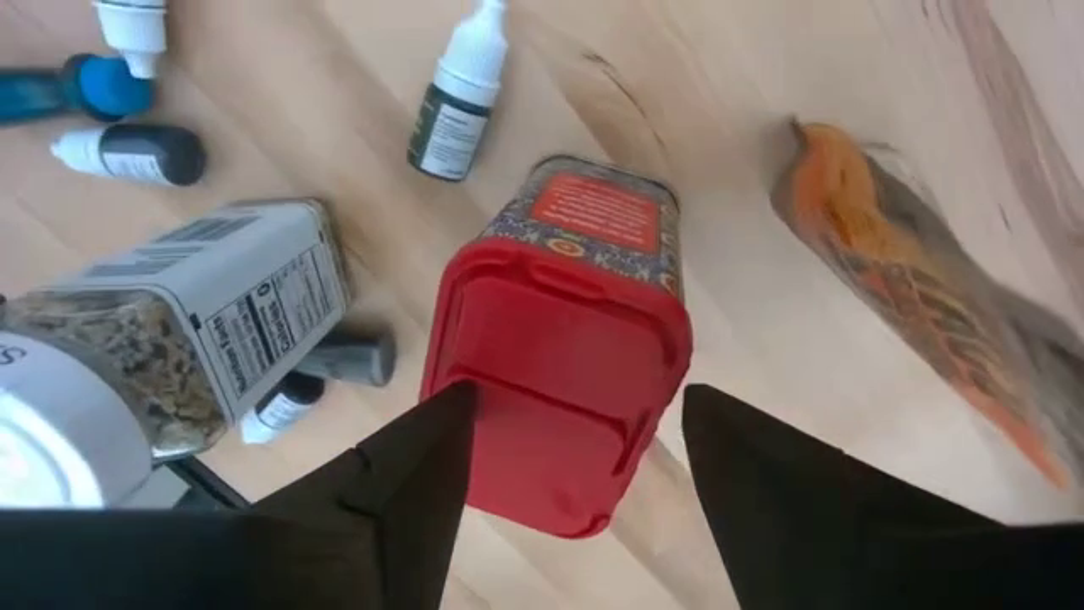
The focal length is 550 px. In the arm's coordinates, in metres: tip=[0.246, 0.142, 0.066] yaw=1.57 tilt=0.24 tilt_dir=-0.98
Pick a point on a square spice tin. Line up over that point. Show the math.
Square spice tin: pixel (566, 397)
Where the gripper would land: (590, 399)
Gap right in the image: about -0.005 m
Gap up in the image: about 0.000 m
Image right, in the arm's axes = (cos(yaw), sin(yaw)) = (cos(1.57), sin(1.57)) = (0.001, 1.000)
Image up, in the arm's axes = (-sin(yaw), cos(yaw)) = (-1.000, 0.001)
Move = gap right * image right + gap up * image up = -0.005 * (0.001, 1.000) + 0.000 * (-1.000, 0.001) = (0.000, -0.005) m
New position = tip + move = (0.246, 0.142) + (0.000, -0.005) = (0.246, 0.137) m
Length of the move = sqrt(0.000^2 + (-0.005)^2) = 0.005 m
Already lined up (within 0.02 m)? 0.005 < 0.02, so yes
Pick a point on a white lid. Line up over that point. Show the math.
White lid: pixel (65, 427)
Where the gripper would land: (590, 399)
Gap right in the image: about -0.095 m
Gap up in the image: about -0.001 m
Image right, in the arm's axes = (cos(yaw), sin(yaw)) = (cos(1.57), sin(1.57)) = (0.001, 1.000)
Image up, in the arm's axes = (-sin(yaw), cos(yaw)) = (-1.000, 0.001)
Move = gap right * image right + gap up * image up = -0.095 * (0.001, 1.000) + (-0.001) * (-1.000, 0.001) = (0.001, -0.095) m
New position = tip + move = (0.246, 0.142) + (0.001, -0.095) = (0.247, 0.047) m
Length of the move = sqrt(0.001^2 + (-0.095)^2) = 0.095 m
Already lined up (within 0.02 m)? 0.095 >= 0.02, so no
